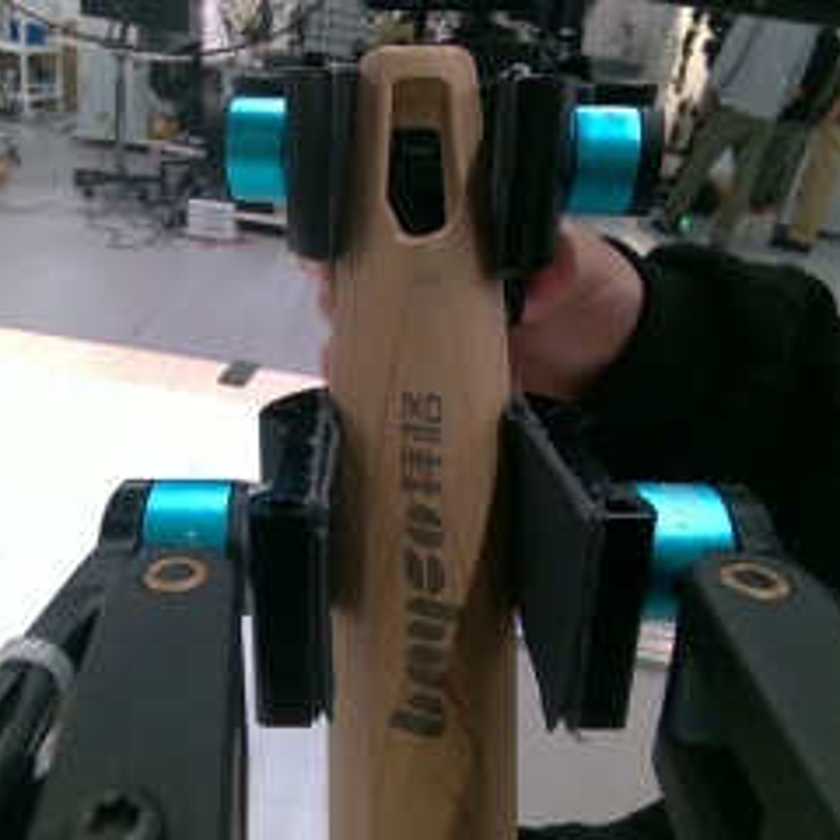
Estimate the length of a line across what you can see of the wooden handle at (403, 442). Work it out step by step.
True size ≈ 1.8 cm
Endpoints: (341, 442), (498, 442)
Size in the image = 498 − 341 = 157 px
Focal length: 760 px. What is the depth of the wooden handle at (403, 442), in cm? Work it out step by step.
Distance = focal length × true size ÷ size in the image = 760 × 1.8 ÷ 157 = 8.7 cm
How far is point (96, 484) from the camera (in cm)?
41.0
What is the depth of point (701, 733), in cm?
7.2
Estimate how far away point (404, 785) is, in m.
0.081
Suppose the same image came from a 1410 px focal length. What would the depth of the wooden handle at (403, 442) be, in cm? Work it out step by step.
Distance = focal length × true size ÷ size in the image = 1410 × 1.8 ÷ 157 = 16.2 cm
